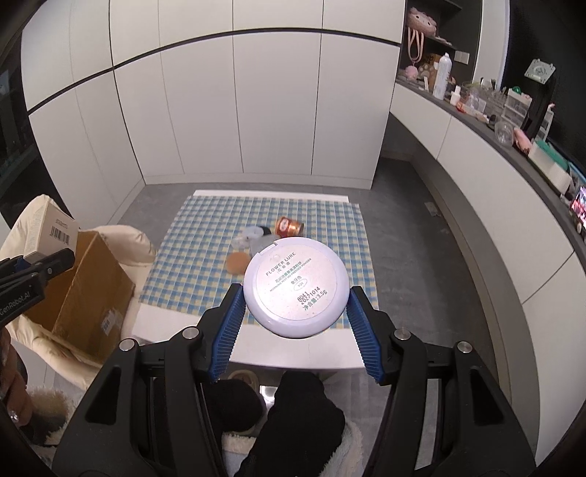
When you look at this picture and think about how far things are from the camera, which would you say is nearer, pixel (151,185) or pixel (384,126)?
Pixel (384,126).
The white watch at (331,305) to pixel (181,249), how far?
This image doesn't seem to have a white watch in it.
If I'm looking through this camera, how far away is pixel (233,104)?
45.4 inches.
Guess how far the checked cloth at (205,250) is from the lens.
23.1 inches.
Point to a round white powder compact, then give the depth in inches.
(296,285), 4.3 inches
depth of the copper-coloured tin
23.0 inches.
